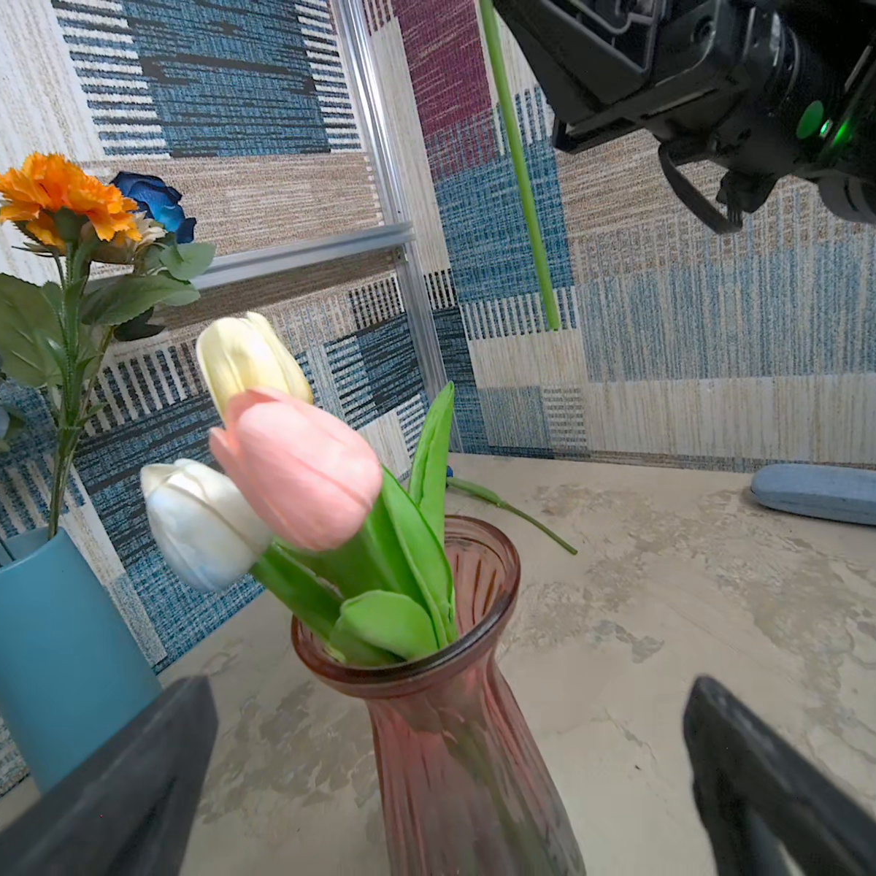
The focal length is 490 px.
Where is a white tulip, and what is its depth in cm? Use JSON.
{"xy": [210, 531], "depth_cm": 15.5}
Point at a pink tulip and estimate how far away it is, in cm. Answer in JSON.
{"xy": [303, 466], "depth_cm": 12.4}
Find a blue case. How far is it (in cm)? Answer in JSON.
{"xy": [818, 490], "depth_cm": 50.5}
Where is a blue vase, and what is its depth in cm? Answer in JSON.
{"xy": [64, 667], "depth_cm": 35.7}
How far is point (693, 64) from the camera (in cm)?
17.4
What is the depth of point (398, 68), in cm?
76.8
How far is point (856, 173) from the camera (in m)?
0.23
